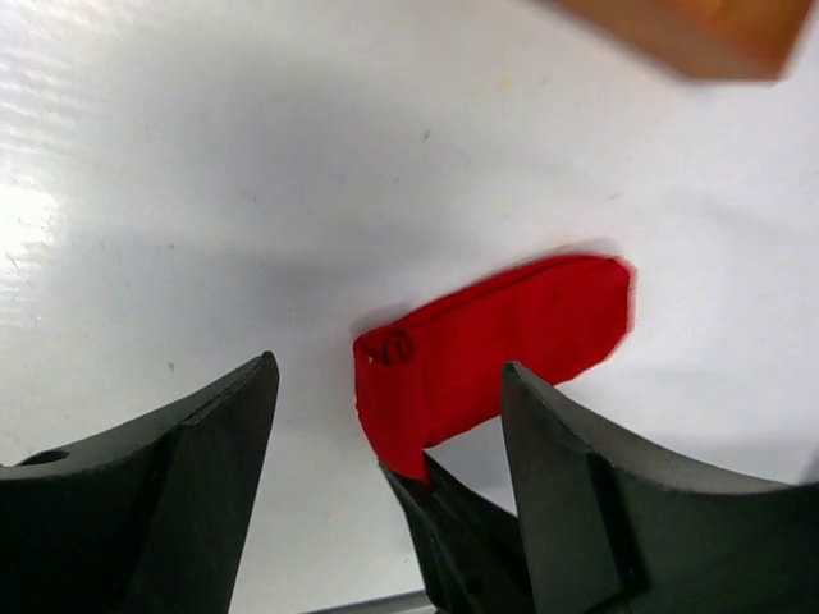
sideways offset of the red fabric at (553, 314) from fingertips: right: 8.6 cm
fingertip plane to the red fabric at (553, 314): 9.7 cm
